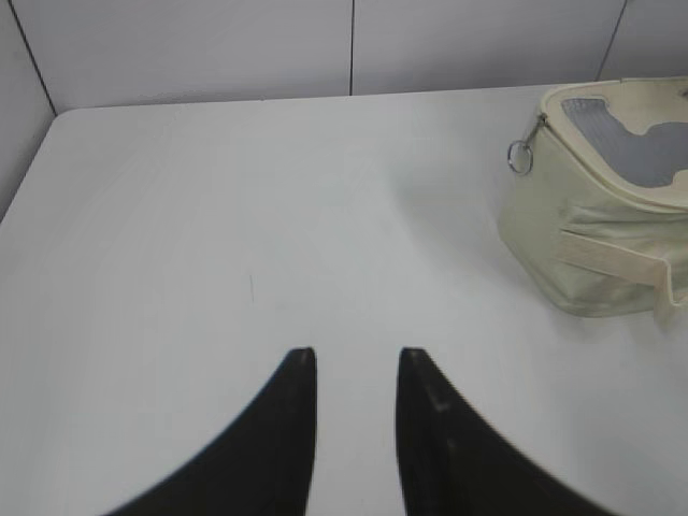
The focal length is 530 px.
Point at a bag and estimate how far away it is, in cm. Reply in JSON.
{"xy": [601, 215], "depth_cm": 36.6}
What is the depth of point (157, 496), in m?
0.066
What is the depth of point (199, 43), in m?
0.643
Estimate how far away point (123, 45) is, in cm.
63.1
